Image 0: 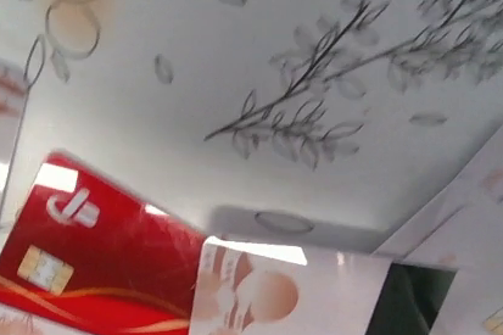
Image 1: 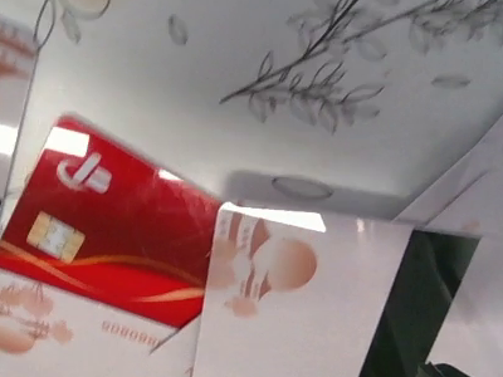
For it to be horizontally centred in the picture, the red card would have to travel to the right.
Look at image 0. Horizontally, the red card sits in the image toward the left.
